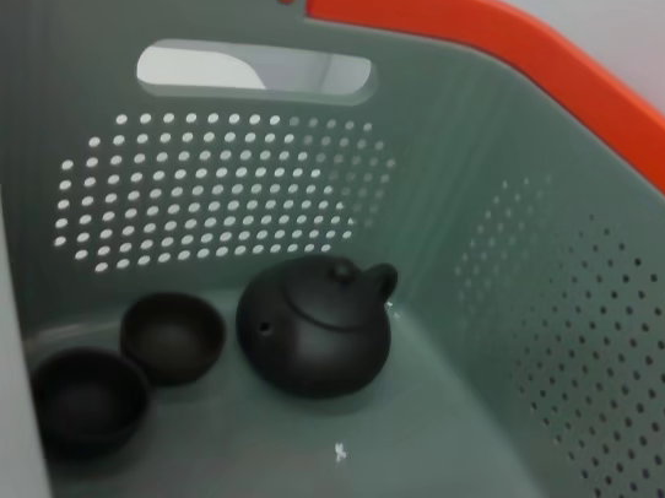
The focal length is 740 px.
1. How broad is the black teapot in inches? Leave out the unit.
3.1
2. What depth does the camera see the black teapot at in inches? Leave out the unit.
14.0
